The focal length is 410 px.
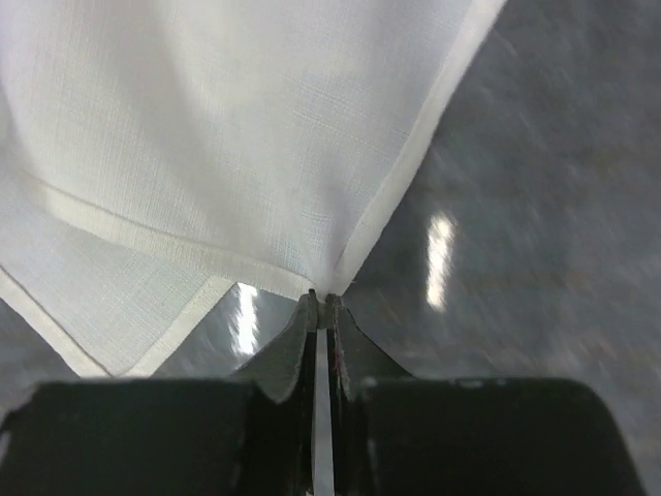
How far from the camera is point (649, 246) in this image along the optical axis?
0.458ft

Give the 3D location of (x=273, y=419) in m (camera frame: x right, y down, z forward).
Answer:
(-0.006, 0.018, 0.044)

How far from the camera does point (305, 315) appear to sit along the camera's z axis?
0.120 meters

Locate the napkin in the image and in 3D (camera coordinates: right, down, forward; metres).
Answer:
(238, 134), at (-0.034, -0.043, 0.153)

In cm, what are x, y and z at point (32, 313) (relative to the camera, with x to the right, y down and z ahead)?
(-13.1, 2.9, 17.7)

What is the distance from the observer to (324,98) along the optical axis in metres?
0.143

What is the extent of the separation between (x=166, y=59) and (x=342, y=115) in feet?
0.235

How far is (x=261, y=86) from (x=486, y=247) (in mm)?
101

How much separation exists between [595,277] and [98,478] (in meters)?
0.161

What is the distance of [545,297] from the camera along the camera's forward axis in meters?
0.147

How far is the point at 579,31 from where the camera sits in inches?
5.16

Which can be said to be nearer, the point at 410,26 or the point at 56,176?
the point at 410,26

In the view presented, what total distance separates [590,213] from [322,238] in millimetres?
95

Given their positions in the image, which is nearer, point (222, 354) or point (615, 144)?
point (615, 144)

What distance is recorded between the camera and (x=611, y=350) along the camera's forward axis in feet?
0.484

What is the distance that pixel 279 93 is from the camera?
14.7cm

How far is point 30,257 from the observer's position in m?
0.174

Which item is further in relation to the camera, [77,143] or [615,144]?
[77,143]
